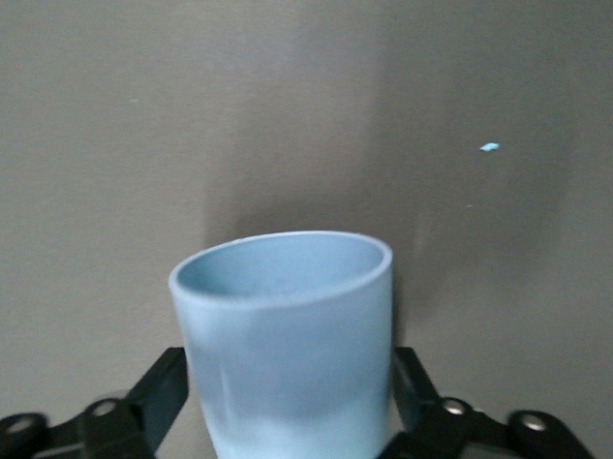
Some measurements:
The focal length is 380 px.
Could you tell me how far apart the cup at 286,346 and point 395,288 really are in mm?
84 millimeters
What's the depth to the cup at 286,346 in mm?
112 millimeters
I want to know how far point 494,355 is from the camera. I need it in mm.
184 millimeters
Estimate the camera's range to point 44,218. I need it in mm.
178 millimeters
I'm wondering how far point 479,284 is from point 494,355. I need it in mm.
38 millimeters
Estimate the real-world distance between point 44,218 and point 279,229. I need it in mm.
113 millimeters
